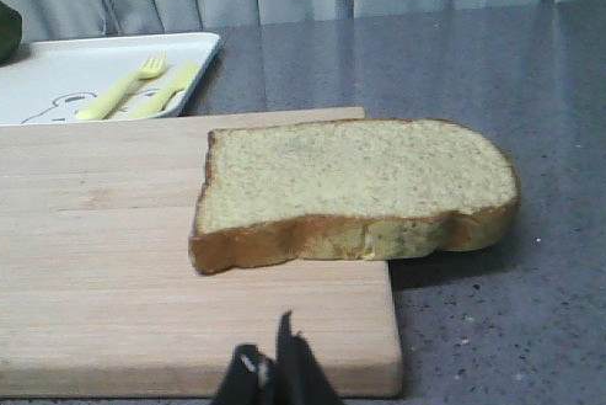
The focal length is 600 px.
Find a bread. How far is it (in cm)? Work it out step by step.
Location: (352, 193)
Edges: (196, 203), (515, 177)
Apparent size = √((515 - 196)² + (203 - 177)²) = 320 px
Real size ≈ 14.1 cm
Depth = focal length × real size / apparent size = 600 × 14.1 / 320 = 26.4 cm
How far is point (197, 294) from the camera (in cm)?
23.6
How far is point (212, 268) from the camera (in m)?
0.246
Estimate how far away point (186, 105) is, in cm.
49.2
